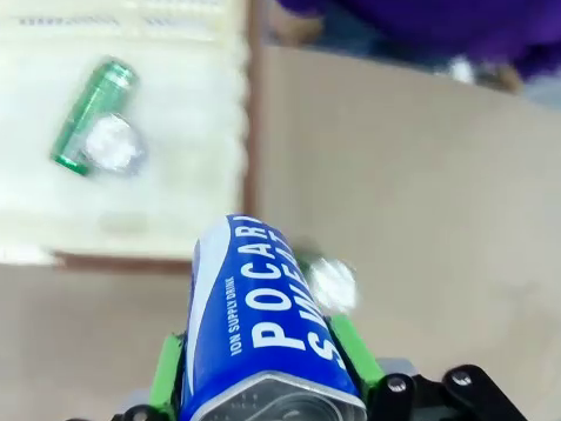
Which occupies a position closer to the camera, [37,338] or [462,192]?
[37,338]

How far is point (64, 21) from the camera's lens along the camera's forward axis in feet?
1.344

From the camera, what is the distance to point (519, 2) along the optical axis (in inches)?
16.01

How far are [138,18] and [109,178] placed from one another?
18.9 centimetres

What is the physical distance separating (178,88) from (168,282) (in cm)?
23.5

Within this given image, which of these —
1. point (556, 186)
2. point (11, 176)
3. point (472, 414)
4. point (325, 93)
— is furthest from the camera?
point (556, 186)

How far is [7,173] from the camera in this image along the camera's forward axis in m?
0.438

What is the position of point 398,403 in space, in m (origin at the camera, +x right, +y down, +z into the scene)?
(0.029, 0.046, 0.092)

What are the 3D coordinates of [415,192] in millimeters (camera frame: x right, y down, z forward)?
(188, -26, 571)

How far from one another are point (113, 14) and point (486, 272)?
62.2 cm

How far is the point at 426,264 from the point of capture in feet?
1.899

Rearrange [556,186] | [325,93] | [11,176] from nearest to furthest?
1. [11,176]
2. [325,93]
3. [556,186]

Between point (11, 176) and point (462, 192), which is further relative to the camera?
point (462, 192)

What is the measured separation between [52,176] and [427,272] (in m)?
0.514

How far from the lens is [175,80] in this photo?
19.10 inches

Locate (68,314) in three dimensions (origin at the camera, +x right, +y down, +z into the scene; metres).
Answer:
(-0.259, 0.127, 0.465)

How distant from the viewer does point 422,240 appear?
1.891 feet

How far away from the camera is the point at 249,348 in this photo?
102 mm

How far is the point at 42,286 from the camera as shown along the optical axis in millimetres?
456

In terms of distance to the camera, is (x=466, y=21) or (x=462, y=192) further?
(x=462, y=192)

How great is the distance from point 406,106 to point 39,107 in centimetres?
47.9

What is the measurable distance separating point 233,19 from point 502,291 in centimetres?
56.3

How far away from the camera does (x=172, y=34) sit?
470mm
